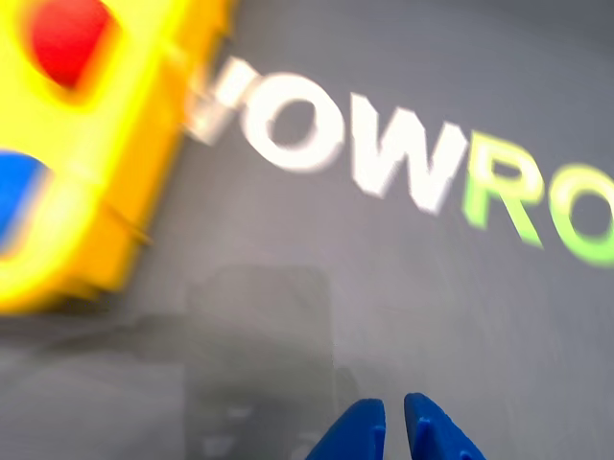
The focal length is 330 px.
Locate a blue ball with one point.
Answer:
(17, 187)

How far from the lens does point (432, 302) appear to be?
0.506 feet

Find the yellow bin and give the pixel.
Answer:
(116, 144)

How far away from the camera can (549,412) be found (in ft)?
0.479

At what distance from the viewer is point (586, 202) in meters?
0.175

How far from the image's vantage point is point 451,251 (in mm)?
161

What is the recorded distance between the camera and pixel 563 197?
0.174m

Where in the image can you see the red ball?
(66,33)

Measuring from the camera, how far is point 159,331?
14.0 cm

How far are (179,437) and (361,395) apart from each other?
0.074 metres

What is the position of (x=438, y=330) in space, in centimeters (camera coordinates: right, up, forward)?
(6.0, -4.3, 15.1)

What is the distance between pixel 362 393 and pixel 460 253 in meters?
0.080

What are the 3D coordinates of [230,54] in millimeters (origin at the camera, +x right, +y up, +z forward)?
(-39, 94, 175)

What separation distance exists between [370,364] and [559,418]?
8.8 centimetres

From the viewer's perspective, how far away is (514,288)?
15.9cm

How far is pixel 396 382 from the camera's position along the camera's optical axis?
144mm

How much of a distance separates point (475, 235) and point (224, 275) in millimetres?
122
